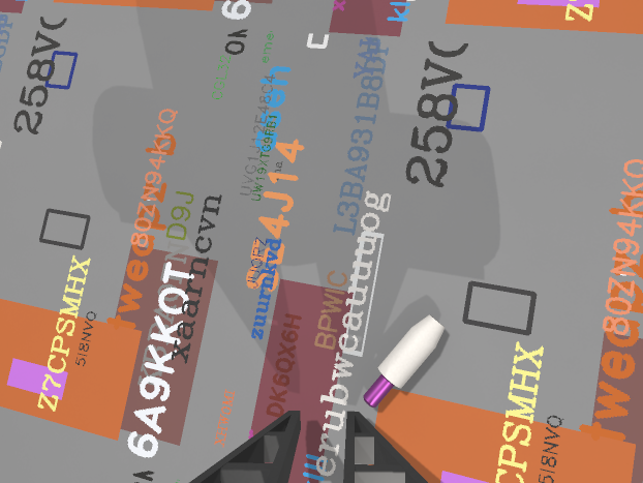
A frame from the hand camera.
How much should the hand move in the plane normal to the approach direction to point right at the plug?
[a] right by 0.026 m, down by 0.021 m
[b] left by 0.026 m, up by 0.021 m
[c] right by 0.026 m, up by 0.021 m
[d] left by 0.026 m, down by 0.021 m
[c] right by 0.026 m, up by 0.021 m
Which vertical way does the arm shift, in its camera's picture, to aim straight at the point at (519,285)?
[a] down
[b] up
[b] up
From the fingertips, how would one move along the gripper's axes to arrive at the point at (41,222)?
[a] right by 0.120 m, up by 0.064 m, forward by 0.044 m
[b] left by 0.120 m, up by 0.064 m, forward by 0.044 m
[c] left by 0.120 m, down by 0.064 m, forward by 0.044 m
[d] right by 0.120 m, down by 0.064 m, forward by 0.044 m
[b] left by 0.120 m, up by 0.064 m, forward by 0.044 m
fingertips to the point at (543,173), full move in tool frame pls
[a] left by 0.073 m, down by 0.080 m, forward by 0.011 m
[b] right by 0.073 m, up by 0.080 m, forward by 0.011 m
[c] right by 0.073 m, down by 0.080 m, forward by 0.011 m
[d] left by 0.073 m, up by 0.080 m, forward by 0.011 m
[b] right by 0.073 m, up by 0.080 m, forward by 0.011 m
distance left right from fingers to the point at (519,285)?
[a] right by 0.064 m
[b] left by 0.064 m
[a] right by 0.064 m
